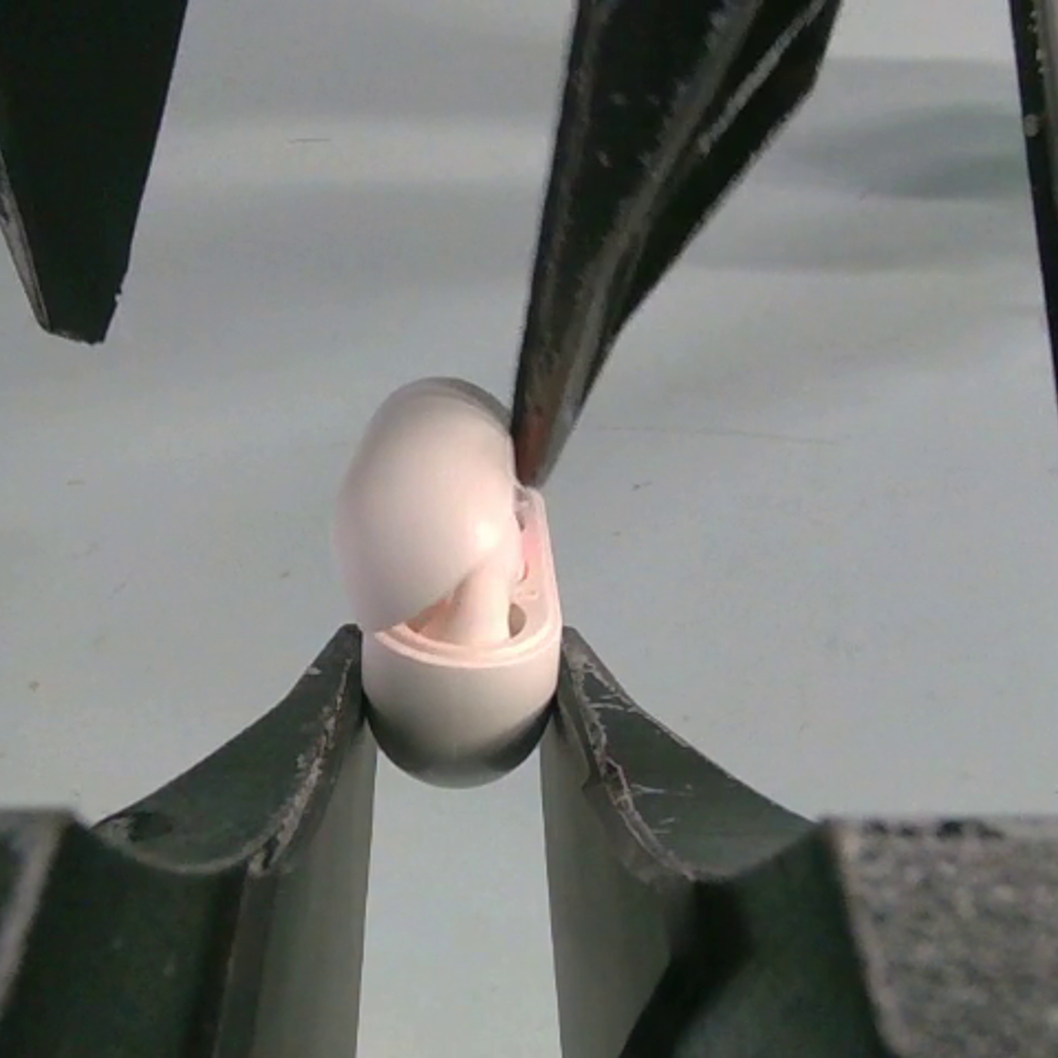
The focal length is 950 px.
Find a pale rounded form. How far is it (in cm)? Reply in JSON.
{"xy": [441, 527], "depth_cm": 10.9}
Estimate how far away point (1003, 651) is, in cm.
38.6
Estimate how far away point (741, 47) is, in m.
0.103
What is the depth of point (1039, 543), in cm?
40.3
